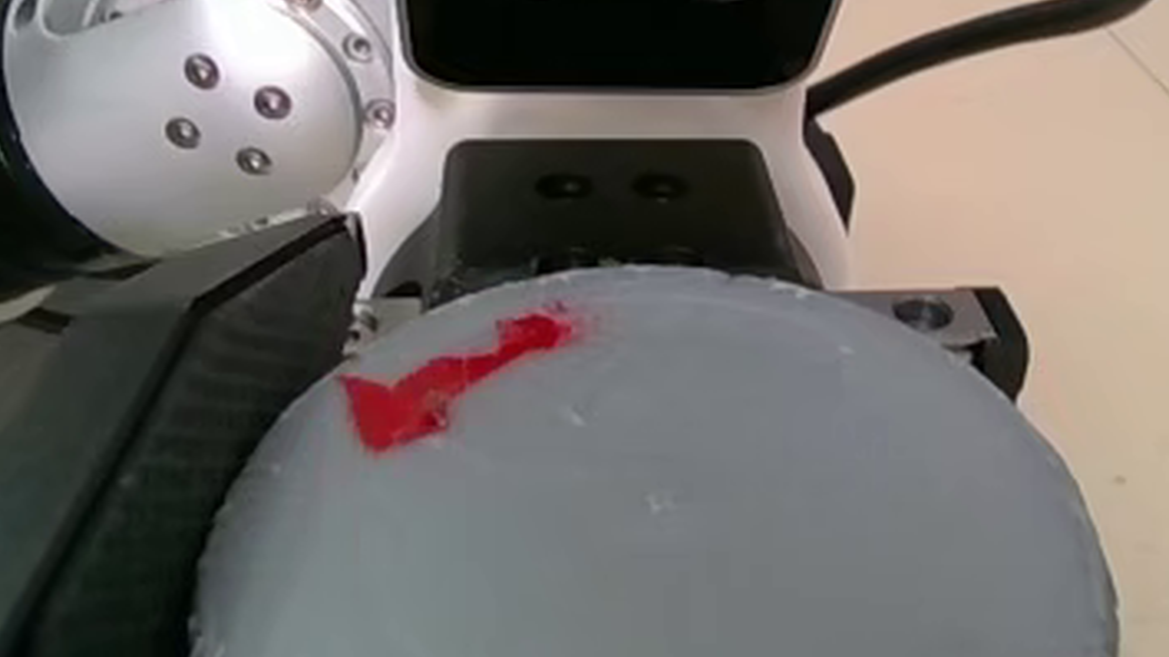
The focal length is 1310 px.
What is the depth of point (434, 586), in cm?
6.7
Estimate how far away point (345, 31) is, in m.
0.21
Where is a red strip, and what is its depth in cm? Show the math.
Position in the image: (404, 411)
Endpoints: (351, 419), (574, 339)
Size in pixels = sqrt((574 - 351)^2 + (419 - 339)^2) = 237 px
True size ≈ 1.4 cm
Distance = focal length * true size / size in pixels = 1310 * 1.4 / 237 = 7.7 cm
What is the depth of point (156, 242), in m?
0.23
